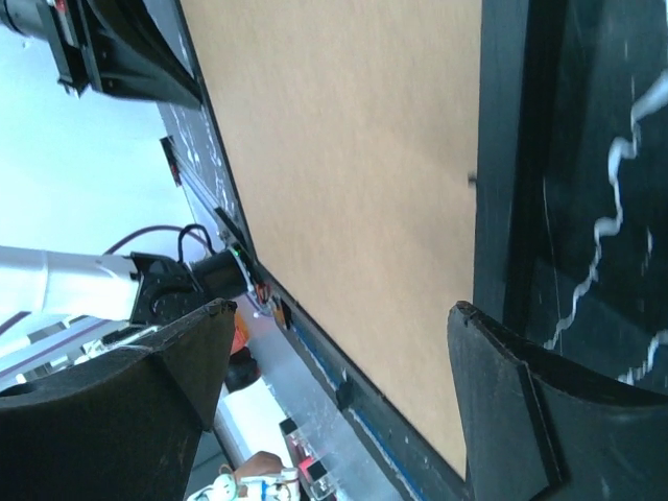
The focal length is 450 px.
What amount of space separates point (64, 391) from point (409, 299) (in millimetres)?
179

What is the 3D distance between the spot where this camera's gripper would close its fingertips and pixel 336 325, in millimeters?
209

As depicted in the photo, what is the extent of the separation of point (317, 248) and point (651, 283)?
0.222m

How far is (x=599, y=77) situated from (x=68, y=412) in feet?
0.441

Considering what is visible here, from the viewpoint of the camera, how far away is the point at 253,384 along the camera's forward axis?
1.022 metres

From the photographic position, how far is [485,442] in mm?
102

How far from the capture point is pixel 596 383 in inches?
2.94

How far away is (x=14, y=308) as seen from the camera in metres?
0.450

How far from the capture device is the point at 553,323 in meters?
0.162

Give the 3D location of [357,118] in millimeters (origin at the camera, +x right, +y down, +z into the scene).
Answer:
(11, -60, 206)

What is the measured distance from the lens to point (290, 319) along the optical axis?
0.540 metres

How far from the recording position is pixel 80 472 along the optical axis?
6.9 centimetres

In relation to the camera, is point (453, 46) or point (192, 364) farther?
point (453, 46)

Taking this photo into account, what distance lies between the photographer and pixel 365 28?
174 mm

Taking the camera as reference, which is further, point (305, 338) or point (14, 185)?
point (14, 185)

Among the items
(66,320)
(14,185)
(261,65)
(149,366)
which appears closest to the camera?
(149,366)

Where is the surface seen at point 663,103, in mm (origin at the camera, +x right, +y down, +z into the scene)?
(78, -35, 102)

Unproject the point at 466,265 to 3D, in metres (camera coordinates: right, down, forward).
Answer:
(0.054, 0.006, 0.180)

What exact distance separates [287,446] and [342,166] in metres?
0.865

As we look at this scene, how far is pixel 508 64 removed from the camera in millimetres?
119

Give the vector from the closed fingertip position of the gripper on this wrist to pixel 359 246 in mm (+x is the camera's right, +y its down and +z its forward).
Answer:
(14, -21, 109)

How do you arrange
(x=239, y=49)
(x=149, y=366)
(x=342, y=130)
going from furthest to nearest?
1. (x=239, y=49)
2. (x=342, y=130)
3. (x=149, y=366)

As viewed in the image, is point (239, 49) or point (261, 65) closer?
point (261, 65)

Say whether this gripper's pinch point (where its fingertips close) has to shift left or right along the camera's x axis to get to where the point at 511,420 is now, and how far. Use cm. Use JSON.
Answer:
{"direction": "right", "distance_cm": 3.4}

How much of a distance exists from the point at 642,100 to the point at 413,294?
13.9 centimetres

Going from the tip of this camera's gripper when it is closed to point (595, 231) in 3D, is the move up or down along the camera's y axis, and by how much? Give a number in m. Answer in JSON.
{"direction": "up", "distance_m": 0.025}

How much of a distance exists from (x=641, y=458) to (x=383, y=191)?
169mm
